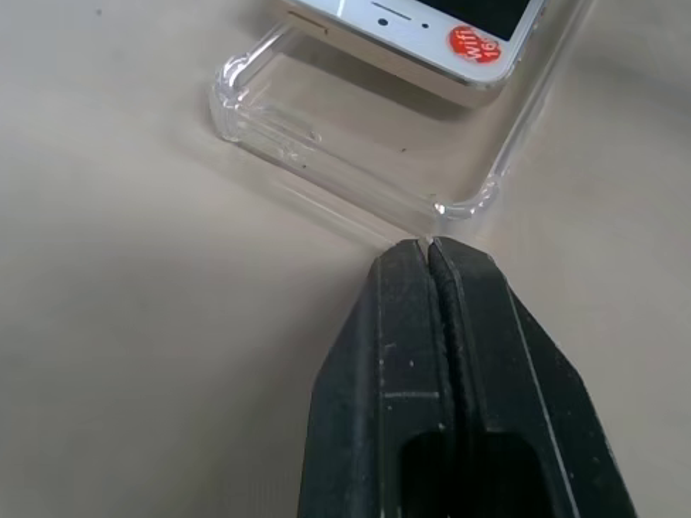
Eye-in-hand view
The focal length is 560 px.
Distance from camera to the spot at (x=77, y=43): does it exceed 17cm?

nope

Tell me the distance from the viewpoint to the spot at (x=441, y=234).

Depth: 10.8cm.

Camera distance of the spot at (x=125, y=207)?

About 10.8cm from the camera.

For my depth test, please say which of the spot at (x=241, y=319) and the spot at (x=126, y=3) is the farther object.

The spot at (x=126, y=3) is farther.

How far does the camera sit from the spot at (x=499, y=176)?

The spot at (x=499, y=176) sits about 11.6cm away.

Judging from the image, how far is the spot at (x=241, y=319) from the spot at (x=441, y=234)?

Estimated: 4.1cm.

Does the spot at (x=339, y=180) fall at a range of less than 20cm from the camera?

yep

